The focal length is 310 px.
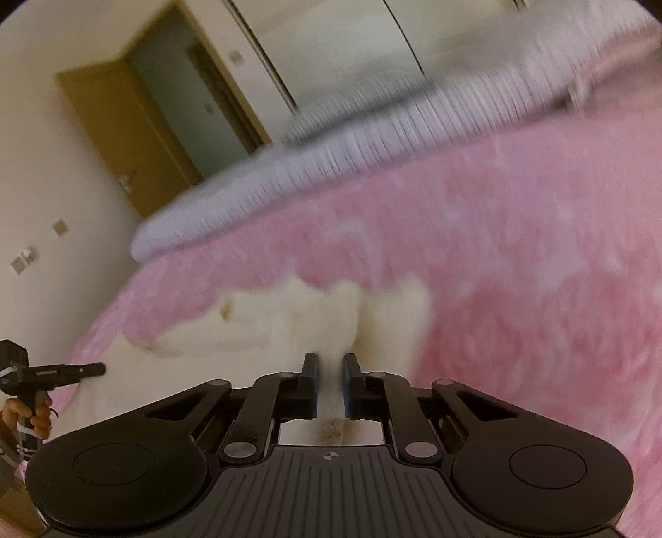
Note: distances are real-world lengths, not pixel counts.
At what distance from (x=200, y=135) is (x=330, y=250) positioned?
266.3 cm

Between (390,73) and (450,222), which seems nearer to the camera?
(450,222)

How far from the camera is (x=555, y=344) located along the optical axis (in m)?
0.168

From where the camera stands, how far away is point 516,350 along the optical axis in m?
0.184

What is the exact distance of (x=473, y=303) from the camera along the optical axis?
0.769ft

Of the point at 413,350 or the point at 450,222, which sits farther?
the point at 450,222

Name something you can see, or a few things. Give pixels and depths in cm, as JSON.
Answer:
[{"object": "wooden door", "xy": [124, 137], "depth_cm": 159.1}]

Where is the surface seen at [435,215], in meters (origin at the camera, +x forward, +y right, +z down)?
(0.362, 0.131, -0.094)

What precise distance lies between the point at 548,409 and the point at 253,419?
17.1cm

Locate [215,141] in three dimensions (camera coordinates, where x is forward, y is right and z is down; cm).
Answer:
(244.9, -104.0, -136.2)

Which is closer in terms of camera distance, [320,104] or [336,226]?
[336,226]

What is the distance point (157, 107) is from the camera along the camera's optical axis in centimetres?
188.7

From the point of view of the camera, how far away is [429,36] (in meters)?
1.234

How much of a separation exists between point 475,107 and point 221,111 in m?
2.510

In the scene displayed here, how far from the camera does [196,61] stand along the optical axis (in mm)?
1979

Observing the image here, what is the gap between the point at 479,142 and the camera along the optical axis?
0.460m

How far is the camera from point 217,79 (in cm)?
208.1

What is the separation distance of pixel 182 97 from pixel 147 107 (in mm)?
517
